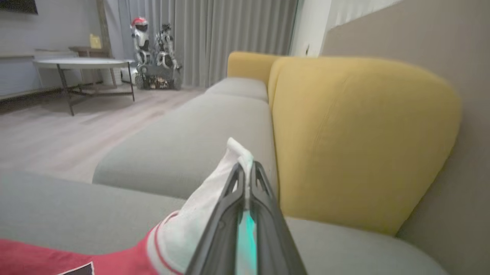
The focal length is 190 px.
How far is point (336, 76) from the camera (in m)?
0.388
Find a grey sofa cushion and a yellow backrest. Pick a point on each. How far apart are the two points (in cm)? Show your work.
Grey sofa cushion: pixel (164, 160), depth ≈ 55.7 cm
Yellow backrest: pixel (366, 112), depth ≈ 34.9 cm
Offset across the image ≈ 47.8 cm
Depth offset = 55.7 - 34.9 = 20.8 cm
Total distance = sqrt(offset across the image^2 + depth offset^2) = sqrt(47.8^2 + 20.8^2) = 52.1 cm
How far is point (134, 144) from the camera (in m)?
0.621
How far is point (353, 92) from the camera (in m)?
0.354
